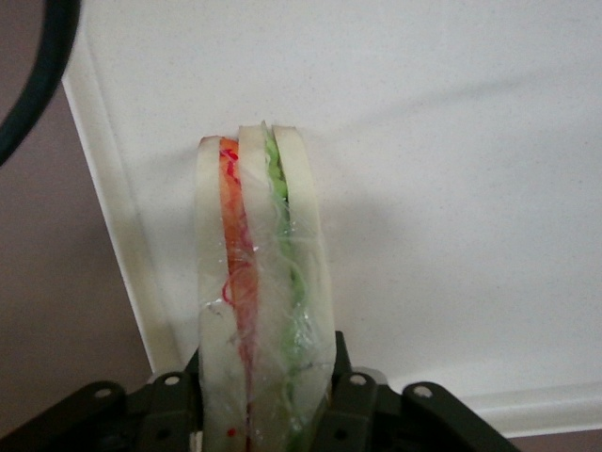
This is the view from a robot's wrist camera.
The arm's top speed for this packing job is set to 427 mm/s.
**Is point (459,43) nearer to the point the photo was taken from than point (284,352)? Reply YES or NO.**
NO

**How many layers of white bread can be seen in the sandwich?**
Three layers

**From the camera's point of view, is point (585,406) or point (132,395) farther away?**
point (585,406)

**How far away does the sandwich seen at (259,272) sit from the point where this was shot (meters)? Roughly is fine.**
0.13 m

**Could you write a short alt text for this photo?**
A wrapped sandwich with red and green fillings sits between black gripper jaws over a white tray-like surface.

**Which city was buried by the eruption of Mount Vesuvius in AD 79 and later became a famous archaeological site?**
Pompeii was buried by the eruption of Mount Vesuvius in AD 79.

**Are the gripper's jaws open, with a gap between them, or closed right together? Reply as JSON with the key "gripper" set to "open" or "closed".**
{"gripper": "open"}

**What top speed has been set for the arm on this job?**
The arm's top speed is set to 427 mm/s.

